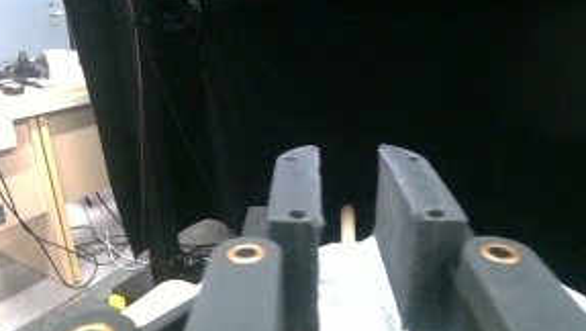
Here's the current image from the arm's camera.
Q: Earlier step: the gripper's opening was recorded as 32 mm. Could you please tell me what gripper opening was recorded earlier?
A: The gripper's opening was recorded as 32 mm.
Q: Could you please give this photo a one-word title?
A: Gripper
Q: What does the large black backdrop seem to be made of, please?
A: Dark fabric
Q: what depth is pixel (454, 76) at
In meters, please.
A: 1.05
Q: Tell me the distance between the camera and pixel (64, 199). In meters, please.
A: 1.66
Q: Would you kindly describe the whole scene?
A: Two dark grey gripper jaws reach into view from the bottom, with a whitish item and a thin, tan upright object seen between them. A large black curtain fills most of the background. On the left there is a light wooden desk with items on top and loose cables on the floor beneath it.
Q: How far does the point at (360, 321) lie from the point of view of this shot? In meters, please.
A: 0.26
